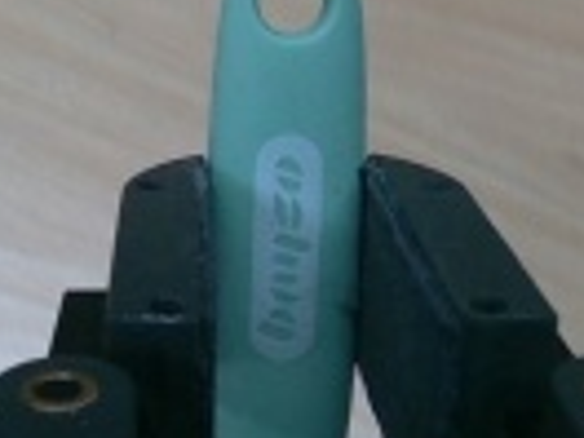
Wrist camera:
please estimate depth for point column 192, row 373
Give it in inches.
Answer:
3.0 in
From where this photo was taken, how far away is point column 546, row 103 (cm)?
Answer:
30.3 cm
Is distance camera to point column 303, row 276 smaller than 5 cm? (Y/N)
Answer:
N
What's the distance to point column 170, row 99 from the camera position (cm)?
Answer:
30.4 cm
